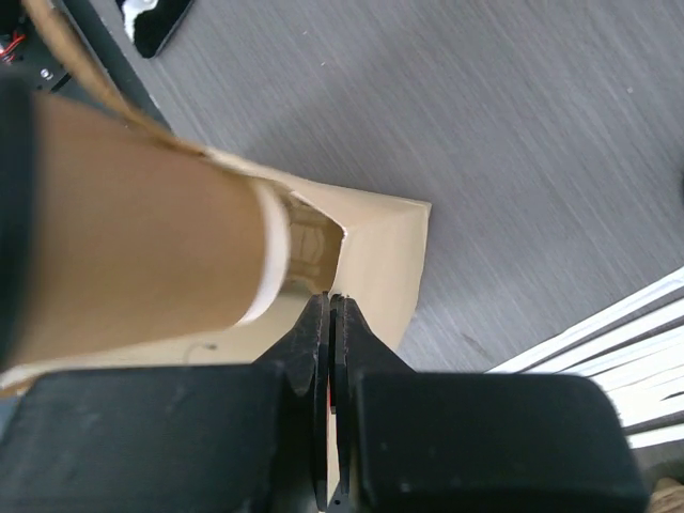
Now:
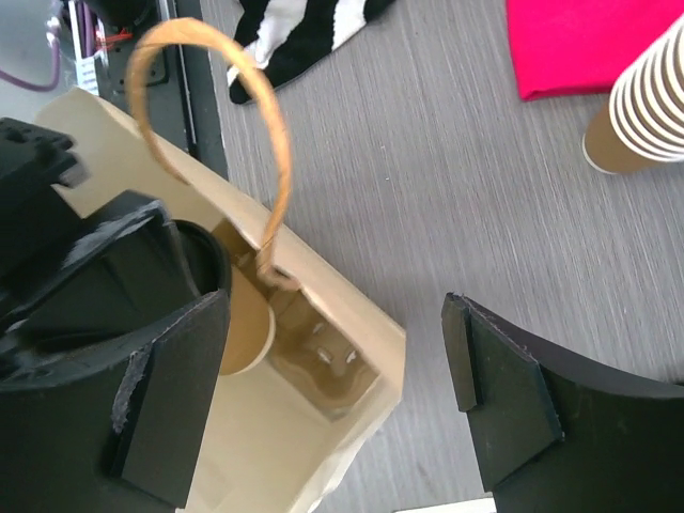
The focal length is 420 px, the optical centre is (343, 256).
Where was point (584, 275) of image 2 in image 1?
[569, 71]
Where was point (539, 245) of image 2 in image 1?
[507, 60]
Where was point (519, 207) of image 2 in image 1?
[472, 29]
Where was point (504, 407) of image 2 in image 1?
on the gripper
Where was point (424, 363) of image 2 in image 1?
[433, 236]
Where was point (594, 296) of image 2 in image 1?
[589, 89]
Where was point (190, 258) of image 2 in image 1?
moved
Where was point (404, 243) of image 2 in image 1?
[366, 123]
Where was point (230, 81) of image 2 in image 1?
[131, 37]
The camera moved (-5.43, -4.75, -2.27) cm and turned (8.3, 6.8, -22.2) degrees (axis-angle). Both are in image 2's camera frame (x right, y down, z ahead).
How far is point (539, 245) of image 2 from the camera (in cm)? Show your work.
Match in image 1: (507, 60)
Lens distortion: small
Corrected for the turn = (507, 60) rotated by (-8.3, -6.8, 22.2) degrees = (492, 195)
Parallax in y = 195 − 245 = -50 px
Pixels from centre = 195 − 256 = -61 px
Depth = (focal length × move down − pixels from centre × move ahead) / parallax = (420 × (-4.75) − (-61) × (-2.27)) / (-50) = (-1995 − 138.47) / (-50) = -2133.47 / (-50) = 42.7 cm
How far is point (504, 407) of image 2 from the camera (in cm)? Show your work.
Match in image 1: it moves with the camera, so can't triangulate
Depth ≈ 9.7 cm
